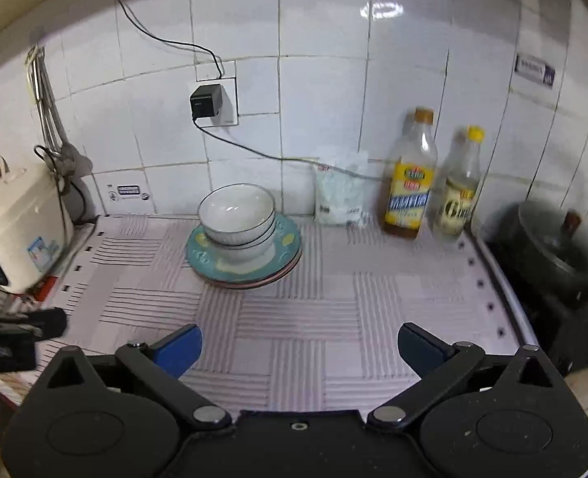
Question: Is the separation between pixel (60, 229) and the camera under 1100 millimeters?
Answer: yes

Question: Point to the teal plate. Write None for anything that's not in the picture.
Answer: (287, 240)

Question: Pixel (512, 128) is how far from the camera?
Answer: roughly 495 millimeters

